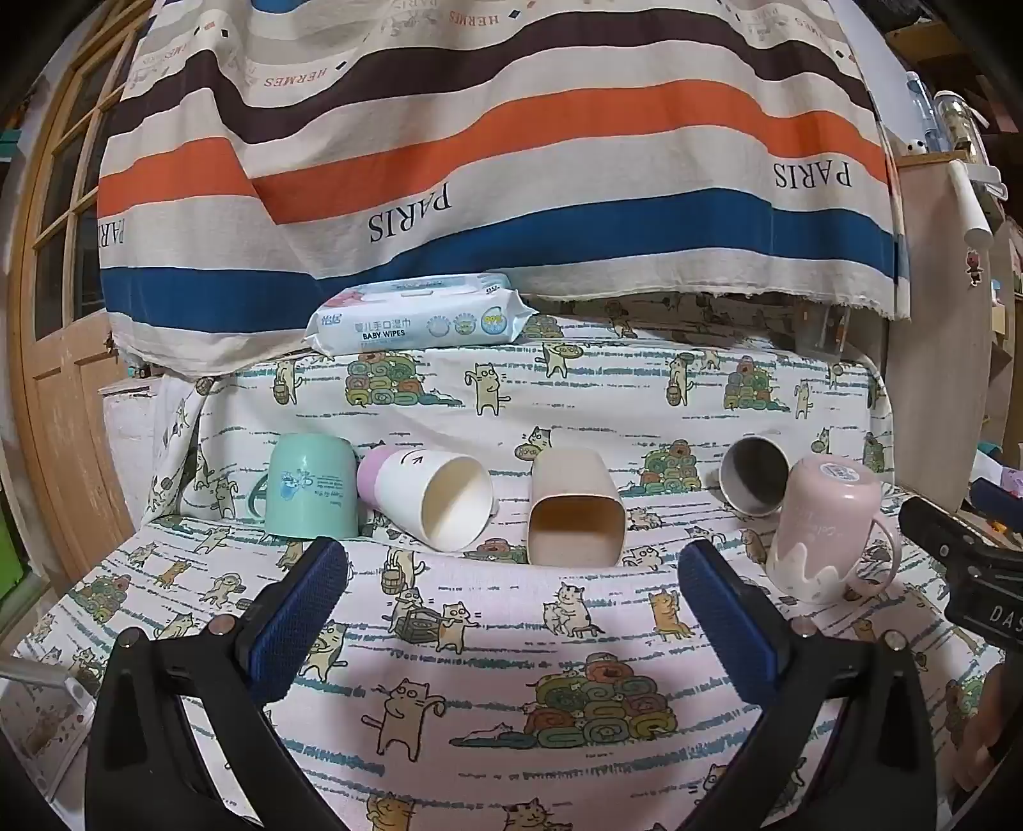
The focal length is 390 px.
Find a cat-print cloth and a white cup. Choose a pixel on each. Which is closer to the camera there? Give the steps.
Cat-print cloth: at (435, 705), depth ~ 16.1 cm
White cup: at (406, 477), depth ~ 28.7 cm
Compare the depths: 16.1 < 28.7
Answer: cat-print cloth
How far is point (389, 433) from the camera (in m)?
0.364
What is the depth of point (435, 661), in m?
0.191
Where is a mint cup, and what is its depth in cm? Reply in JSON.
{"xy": [311, 480], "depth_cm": 29.2}
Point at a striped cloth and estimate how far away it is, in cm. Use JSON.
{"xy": [293, 154], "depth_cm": 28.8}
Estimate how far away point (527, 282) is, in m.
0.424
